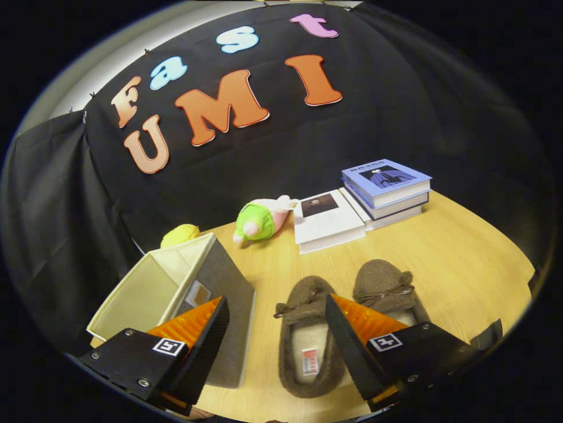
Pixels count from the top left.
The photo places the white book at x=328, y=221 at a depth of 45.3 cm.
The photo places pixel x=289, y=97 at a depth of 63.5 cm.
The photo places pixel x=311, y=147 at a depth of 72.3 cm.
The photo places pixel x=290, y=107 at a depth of 65.4 cm.
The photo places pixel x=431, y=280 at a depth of 21.4 cm.
